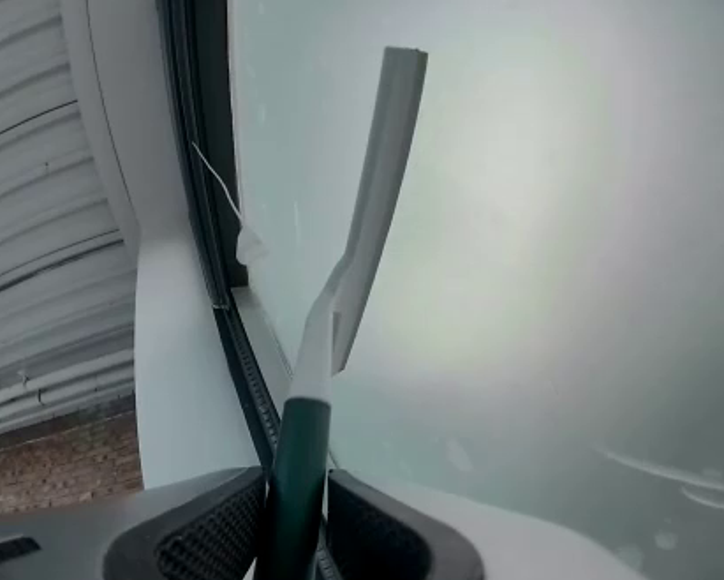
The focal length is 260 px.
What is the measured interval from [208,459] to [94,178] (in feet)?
4.850

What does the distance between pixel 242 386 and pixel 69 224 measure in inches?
57.83

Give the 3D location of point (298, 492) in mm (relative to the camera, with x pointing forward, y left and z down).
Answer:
(77, 20, 73)

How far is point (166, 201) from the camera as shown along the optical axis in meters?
1.009

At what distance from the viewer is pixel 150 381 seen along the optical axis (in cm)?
47.0

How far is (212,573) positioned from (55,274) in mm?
1948

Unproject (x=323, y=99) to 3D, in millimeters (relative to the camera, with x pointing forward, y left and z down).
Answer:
(252, 30, -196)

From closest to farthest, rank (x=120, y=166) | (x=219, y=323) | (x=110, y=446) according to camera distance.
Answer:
(x=219, y=323) < (x=120, y=166) < (x=110, y=446)

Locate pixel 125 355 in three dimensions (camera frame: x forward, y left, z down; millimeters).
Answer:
(1184, 1428, 349)

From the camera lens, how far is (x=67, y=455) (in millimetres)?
828

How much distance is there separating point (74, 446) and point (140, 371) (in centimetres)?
158.2

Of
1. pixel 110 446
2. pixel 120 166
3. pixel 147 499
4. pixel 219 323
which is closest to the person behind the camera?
pixel 147 499

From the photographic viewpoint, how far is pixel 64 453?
2.697 feet

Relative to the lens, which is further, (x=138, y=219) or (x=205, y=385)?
(x=138, y=219)

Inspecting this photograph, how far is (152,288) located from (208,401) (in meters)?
0.490

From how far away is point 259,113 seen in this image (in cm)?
36.1

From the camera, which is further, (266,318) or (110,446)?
(110,446)

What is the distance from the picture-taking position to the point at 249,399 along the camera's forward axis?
481 mm

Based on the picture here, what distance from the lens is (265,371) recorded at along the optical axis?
50.9 cm

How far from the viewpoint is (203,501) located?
0.048 m

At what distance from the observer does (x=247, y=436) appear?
0.444 meters

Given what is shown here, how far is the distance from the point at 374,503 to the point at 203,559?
0.052 meters

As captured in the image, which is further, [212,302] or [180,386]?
[212,302]
